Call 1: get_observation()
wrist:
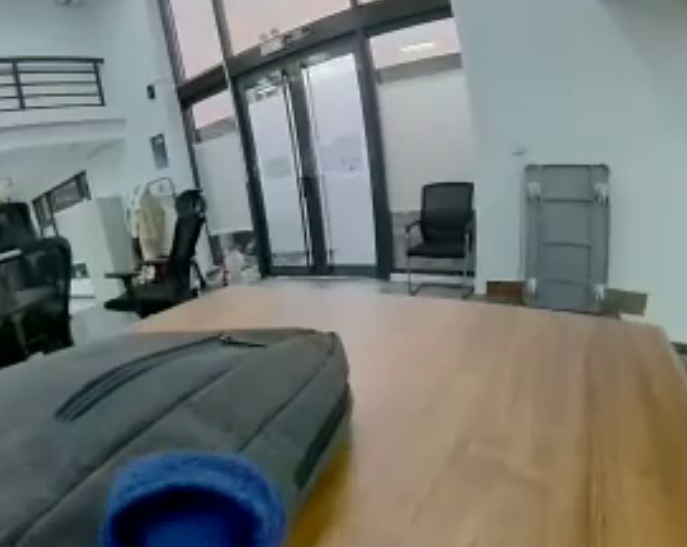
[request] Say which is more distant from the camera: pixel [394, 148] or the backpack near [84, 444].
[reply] pixel [394, 148]
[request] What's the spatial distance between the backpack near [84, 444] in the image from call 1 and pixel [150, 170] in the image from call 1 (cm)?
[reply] 586 cm
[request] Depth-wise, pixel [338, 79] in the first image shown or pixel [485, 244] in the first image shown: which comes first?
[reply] pixel [485, 244] in the first image shown
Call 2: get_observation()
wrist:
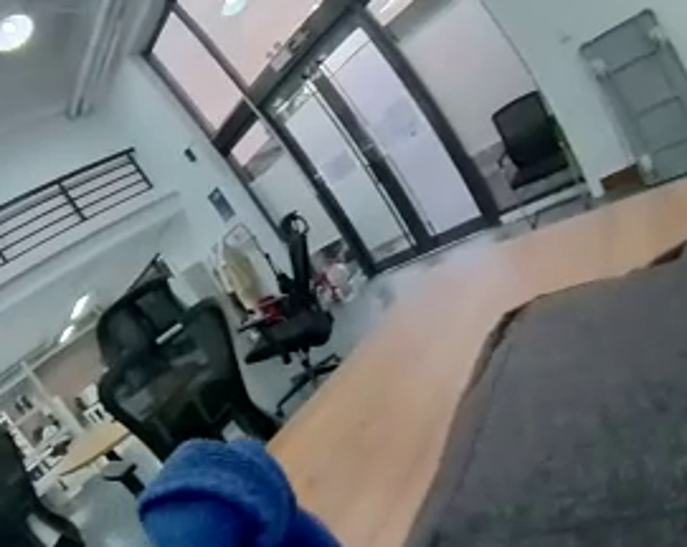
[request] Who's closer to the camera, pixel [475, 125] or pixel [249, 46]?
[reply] pixel [475, 125]
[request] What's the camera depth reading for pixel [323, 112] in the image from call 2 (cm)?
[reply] 452 cm
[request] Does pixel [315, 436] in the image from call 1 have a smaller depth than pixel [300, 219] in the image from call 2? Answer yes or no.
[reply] yes
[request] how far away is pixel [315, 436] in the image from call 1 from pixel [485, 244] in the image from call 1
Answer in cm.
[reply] 359 cm
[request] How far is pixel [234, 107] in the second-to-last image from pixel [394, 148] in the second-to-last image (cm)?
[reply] 207 cm
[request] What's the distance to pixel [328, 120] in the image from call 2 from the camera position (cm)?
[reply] 454 cm
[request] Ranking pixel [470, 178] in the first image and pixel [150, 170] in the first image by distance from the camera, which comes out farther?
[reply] pixel [150, 170] in the first image
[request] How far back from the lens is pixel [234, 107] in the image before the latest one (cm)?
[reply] 471 cm
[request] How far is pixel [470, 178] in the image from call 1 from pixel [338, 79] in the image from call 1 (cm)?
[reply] 169 cm
